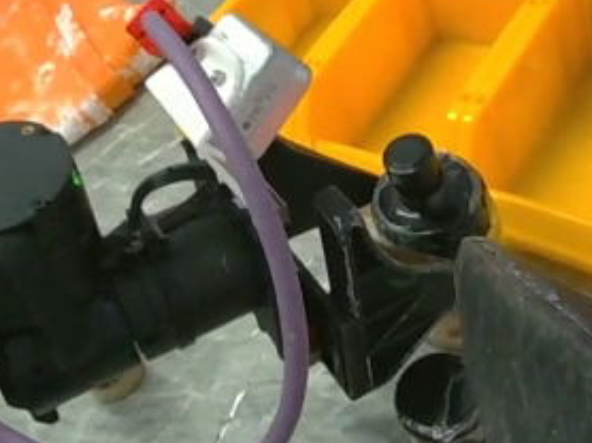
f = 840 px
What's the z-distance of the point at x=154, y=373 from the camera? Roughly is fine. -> 56 centimetres
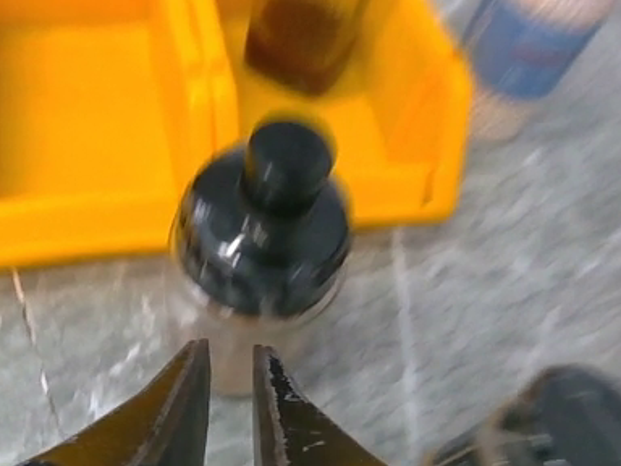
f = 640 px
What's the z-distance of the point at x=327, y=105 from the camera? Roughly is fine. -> 38 centimetres
